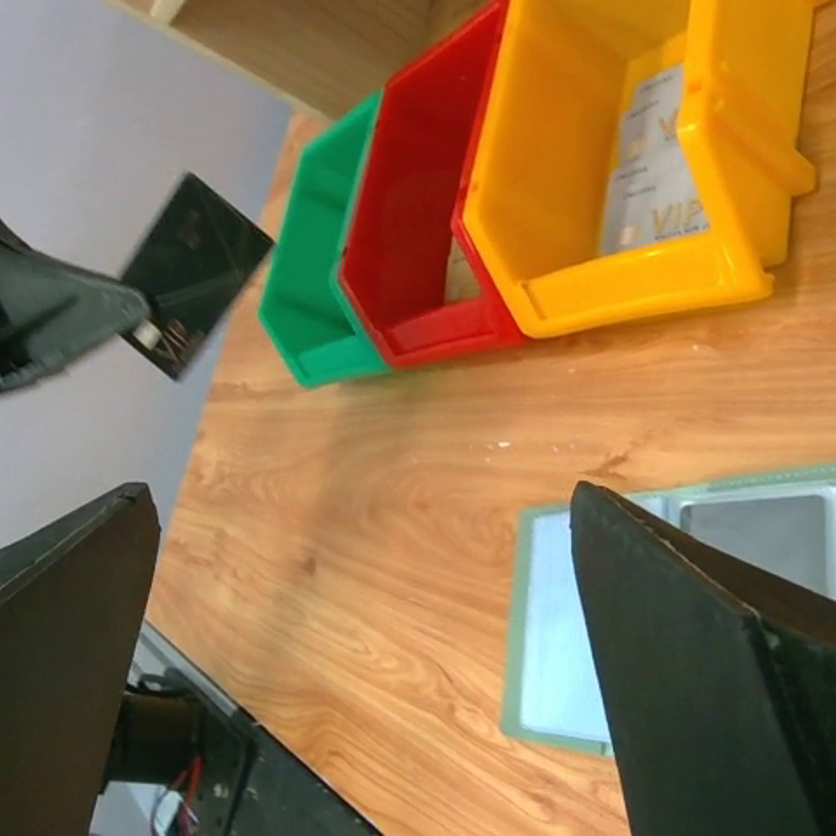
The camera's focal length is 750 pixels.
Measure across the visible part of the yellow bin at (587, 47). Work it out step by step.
Physical size: about 13.8 cm
Opposite edges: (472, 168), (812, 168)
Apparent size = 812 - 472 = 340 px
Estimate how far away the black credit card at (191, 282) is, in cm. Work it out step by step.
Physical size: about 5.0 cm
Opposite edges: (139, 246), (228, 307)
Apparent size = sqrt((228 - 139)^2 + (307 - 246)^2) = 108 px
Distance from the camera = focal length * physical size / apparent size = 750 * 5.0 / 108 = 34.7 cm
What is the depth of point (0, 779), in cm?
8.7
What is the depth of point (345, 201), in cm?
58.2
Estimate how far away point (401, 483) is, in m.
0.47
